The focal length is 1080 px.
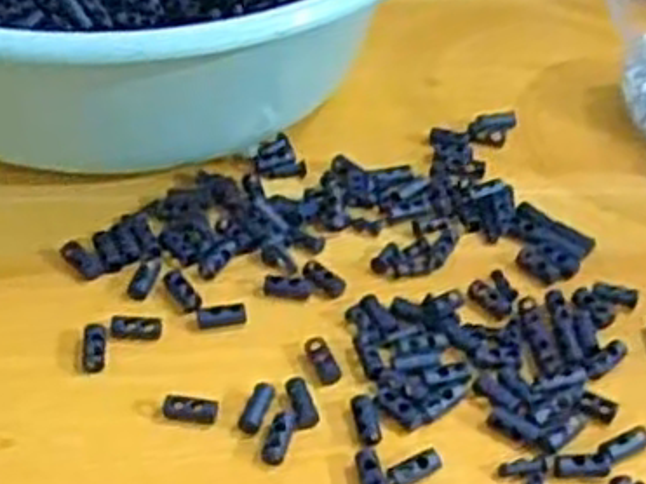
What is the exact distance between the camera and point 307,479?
358 mm

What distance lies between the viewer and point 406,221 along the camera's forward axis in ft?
1.484

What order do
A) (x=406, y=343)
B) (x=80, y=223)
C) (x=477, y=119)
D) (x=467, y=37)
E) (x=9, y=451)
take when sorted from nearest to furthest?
(x=9, y=451), (x=406, y=343), (x=80, y=223), (x=477, y=119), (x=467, y=37)

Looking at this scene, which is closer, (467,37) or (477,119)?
(477,119)

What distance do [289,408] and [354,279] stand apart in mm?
73

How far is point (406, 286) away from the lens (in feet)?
1.392

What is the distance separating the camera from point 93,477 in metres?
0.356

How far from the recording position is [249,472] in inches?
14.13

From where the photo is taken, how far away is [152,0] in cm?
52.6

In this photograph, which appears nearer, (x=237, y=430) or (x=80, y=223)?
(x=237, y=430)

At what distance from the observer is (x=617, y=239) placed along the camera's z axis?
453 millimetres

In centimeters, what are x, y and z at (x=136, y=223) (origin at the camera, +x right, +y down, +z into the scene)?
(-7.6, -0.7, 44.3)

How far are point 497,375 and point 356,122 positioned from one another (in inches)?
6.48

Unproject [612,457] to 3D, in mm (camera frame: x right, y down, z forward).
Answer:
(99, 74, 363)

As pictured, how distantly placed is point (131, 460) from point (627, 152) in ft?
0.908

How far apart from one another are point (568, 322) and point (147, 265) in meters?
0.165

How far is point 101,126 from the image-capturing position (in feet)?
1.513

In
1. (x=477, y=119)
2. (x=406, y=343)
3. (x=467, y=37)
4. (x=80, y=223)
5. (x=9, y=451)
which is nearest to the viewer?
(x=9, y=451)

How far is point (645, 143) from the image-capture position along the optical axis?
1.657 ft

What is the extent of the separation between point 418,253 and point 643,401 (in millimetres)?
109

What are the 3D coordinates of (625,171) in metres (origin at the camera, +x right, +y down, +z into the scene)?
(0.139, -0.032, 0.492)

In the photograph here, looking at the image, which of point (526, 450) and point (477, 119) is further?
point (477, 119)

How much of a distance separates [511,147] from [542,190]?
1.31 inches
